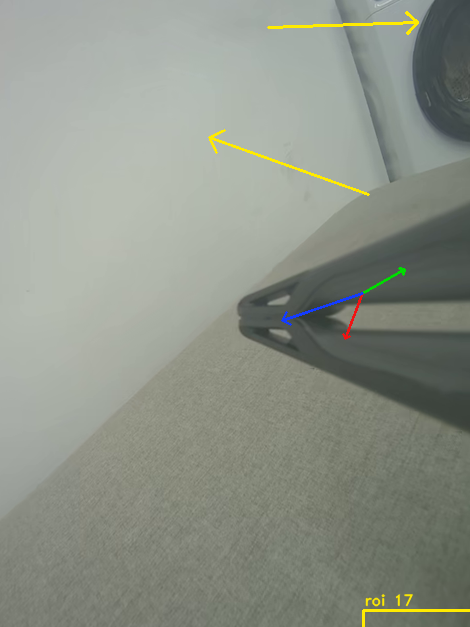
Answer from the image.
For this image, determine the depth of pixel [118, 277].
About 58.3 centimetres
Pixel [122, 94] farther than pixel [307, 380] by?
About 32.2 centimetres
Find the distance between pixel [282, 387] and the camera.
About 25.8 centimetres
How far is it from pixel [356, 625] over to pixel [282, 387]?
About 14.7 centimetres
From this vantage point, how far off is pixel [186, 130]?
About 65.8 centimetres
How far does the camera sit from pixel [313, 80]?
About 90.1 centimetres
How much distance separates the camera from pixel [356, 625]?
About 13.0 centimetres
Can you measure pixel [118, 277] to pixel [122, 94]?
About 33.8 centimetres
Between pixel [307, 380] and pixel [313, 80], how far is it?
About 98.2 centimetres
